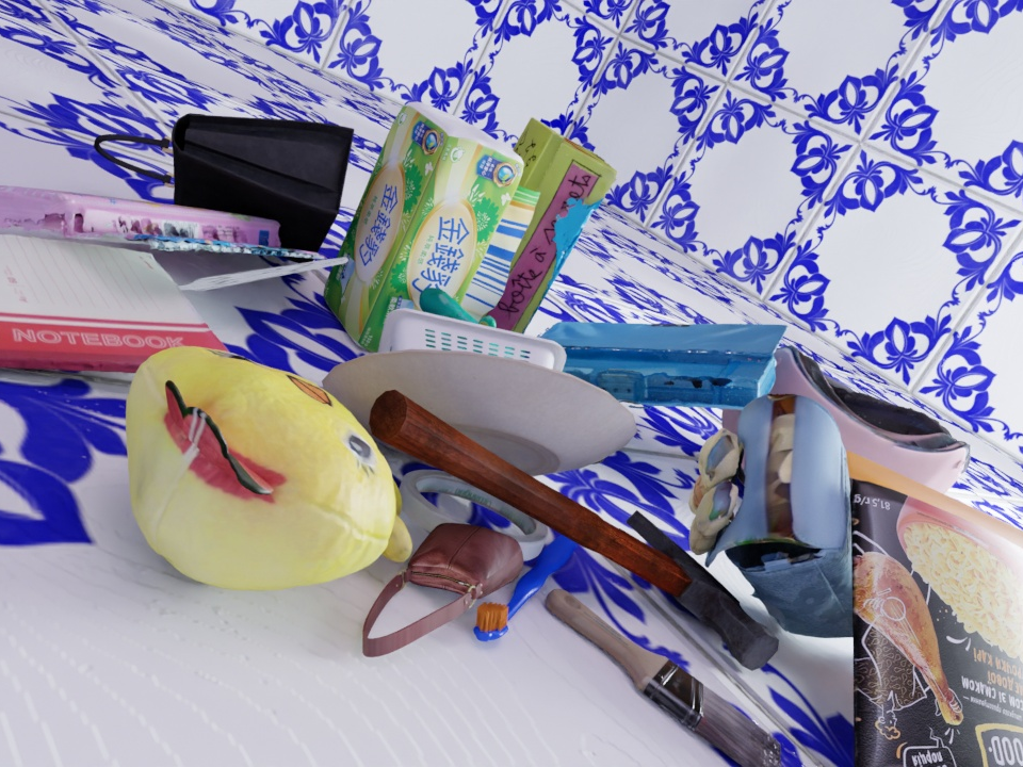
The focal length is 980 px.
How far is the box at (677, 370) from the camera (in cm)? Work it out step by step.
Edge pixels: (541, 337), (780, 340)
True size ≈ 21.4 cm
Size in pixels = √((780 - 541)² + (340 - 337)²) = 239 px
Depth = focal length × true size / size in pixels = 980 × 21.4 / 239 = 87.7 cm
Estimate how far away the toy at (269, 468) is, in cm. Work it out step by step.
Edge pixels: (128, 489), (398, 489)
True size ≈ 12.7 cm
Size in pixels = 398 - 128 = 270 px
Depth = focal length × true size / size in pixels = 980 × 12.7 / 270 = 46.1 cm
